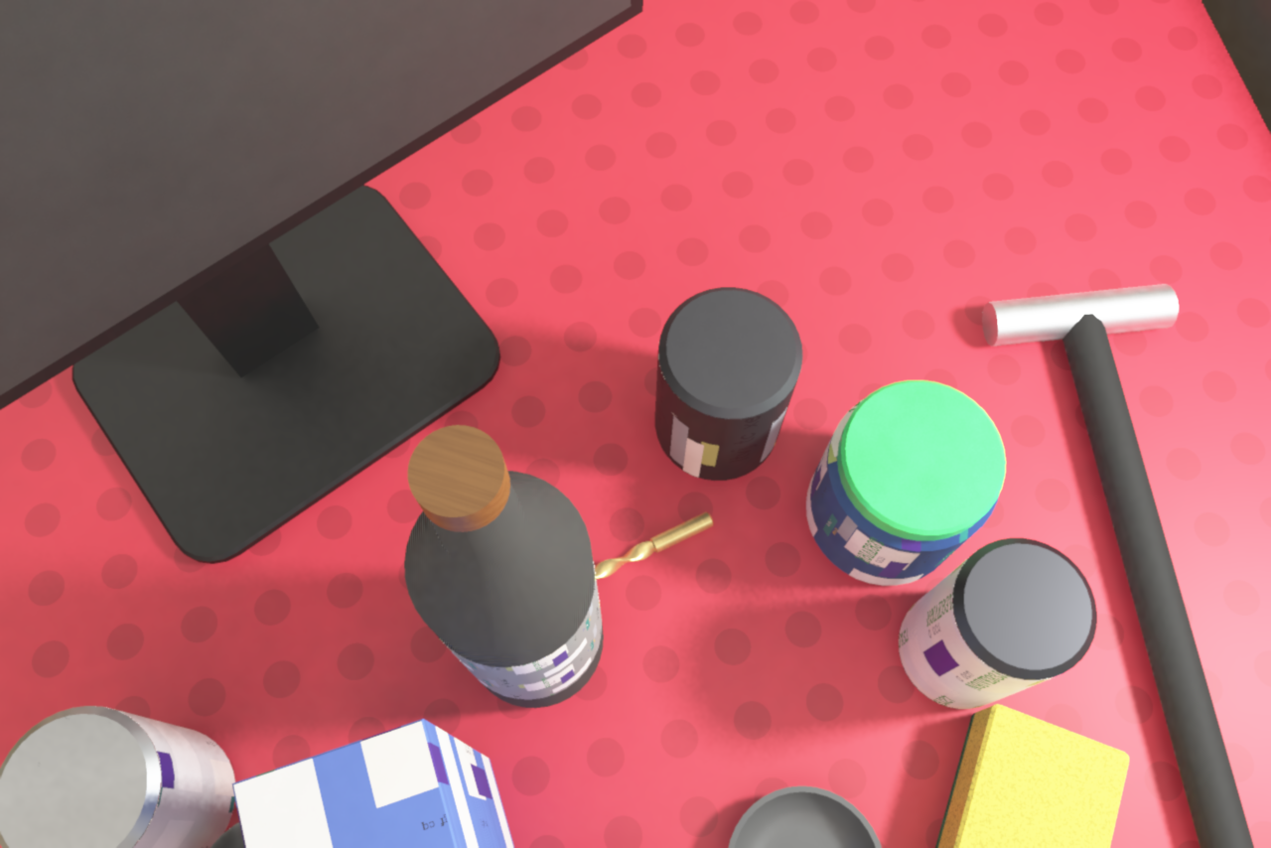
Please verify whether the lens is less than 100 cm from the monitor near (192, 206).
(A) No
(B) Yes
B

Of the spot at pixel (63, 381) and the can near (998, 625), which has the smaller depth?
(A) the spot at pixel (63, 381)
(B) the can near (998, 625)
B

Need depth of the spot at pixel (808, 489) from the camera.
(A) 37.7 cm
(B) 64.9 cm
B

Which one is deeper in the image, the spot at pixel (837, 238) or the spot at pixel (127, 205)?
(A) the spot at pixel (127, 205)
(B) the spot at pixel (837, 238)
B

